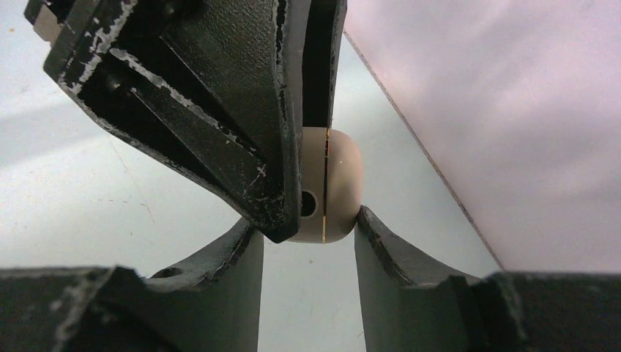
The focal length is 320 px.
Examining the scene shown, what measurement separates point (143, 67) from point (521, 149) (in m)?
0.412

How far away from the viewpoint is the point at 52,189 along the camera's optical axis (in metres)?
0.354

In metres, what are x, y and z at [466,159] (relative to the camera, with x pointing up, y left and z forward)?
(0.025, -0.217, 0.444)

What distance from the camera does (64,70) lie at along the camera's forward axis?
78mm

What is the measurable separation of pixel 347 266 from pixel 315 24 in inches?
13.42

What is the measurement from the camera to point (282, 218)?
4.26 inches

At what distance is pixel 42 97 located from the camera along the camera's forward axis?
1.270ft

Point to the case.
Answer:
(340, 183)

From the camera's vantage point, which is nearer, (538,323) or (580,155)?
(538,323)

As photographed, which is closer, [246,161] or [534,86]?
[246,161]

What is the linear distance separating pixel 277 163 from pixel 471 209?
452mm

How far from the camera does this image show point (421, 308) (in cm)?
5.9

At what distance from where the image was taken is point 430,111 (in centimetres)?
46.5

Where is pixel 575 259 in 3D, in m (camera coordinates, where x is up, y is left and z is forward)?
(-0.096, -0.310, 0.367)

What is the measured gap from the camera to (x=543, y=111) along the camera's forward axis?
33.6cm

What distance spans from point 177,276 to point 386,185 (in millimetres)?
421

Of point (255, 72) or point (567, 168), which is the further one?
point (567, 168)

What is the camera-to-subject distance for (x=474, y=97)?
39.6cm
